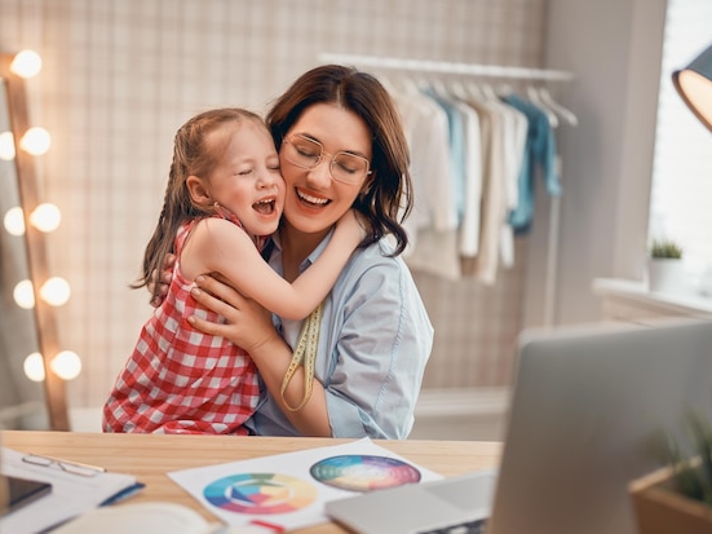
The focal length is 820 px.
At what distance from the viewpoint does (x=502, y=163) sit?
329cm

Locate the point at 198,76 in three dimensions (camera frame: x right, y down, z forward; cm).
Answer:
(-65, -78, 335)

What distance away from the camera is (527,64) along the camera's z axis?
3.88 m

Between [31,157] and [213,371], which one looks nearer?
[213,371]

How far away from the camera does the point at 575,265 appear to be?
142 inches

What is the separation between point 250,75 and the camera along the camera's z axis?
3413mm

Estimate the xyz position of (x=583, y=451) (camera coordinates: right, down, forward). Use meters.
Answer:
(0.21, 0.17, 0.74)

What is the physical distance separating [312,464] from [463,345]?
2.84 m

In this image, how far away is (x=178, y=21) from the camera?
10.8 ft

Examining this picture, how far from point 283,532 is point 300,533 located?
0.02m

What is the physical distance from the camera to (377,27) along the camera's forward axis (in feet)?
11.8

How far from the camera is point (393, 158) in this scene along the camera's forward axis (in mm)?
1516

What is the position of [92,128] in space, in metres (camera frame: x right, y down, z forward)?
(-1.06, -0.55, 3.24)

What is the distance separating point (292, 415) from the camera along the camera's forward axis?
1.39 meters

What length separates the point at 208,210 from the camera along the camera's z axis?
152 cm

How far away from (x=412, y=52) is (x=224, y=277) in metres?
2.45

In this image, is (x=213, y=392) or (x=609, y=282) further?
(x=609, y=282)

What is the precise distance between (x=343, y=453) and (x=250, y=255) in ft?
1.44

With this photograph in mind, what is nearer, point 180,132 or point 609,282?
point 180,132

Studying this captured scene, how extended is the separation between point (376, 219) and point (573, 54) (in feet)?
8.00

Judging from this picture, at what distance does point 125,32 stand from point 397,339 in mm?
2328
